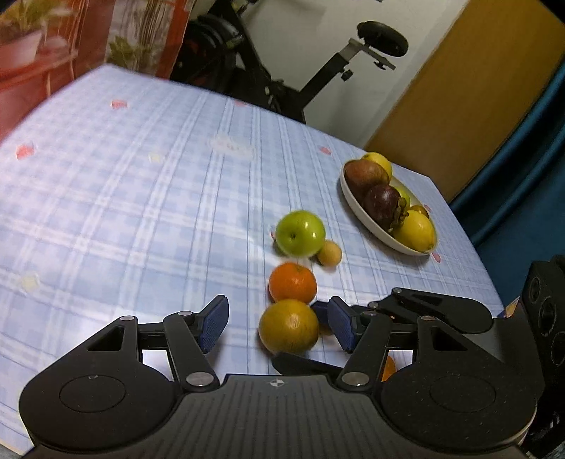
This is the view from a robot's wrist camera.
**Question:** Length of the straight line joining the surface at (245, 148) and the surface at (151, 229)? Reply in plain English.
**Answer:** Close to 18.5 cm.

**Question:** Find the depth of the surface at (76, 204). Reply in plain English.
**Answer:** Roughly 18.1 cm.

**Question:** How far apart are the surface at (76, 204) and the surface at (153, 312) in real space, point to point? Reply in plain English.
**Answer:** About 12.1 cm.

